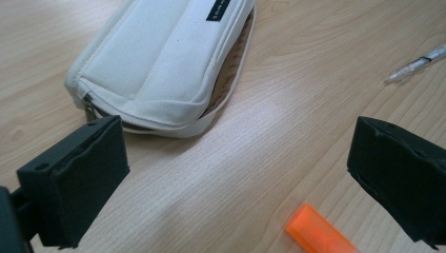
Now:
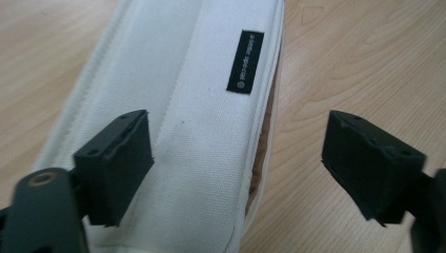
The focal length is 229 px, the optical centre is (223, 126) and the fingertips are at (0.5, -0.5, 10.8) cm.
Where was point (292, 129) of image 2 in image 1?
[257, 69]
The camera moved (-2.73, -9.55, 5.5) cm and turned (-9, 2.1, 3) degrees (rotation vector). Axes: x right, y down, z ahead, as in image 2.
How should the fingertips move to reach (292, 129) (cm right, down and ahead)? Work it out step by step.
Match in image 1: (257, 69)
Lens distortion: small
Without the rotation = (257, 69) rotated by (9, -2.1, -3) degrees = (246, 28)
Parallax in y = 28 - 129 = -101 px
Pixels from centre = 28 - 126 = -98 px
Depth = (focal length * move down - pixels from centre * move ahead) / parallax = (229 * (-9.55) - (-98) * 5.5) / (-101) = (-2186.95 - (-539)) / (-101) = -1647.95 / (-101) = 16.3 cm
Right of the camera = (x - centre x) * depth / focal length = (292 - 223) * 16.3 / 229 = 4.9 cm
Down from the camera = (y - centre y) * depth / focal length = (129 - 126) * 16.3 / 229 = 0.2 cm
From the fingertips = (right, down, depth) - fingertips = (4.9, 0.2, 16.3) - (0.5, -0.5, 10.8) = (4.4, 0.7, 5.5) cm
Is that point where the fingertips would close? no
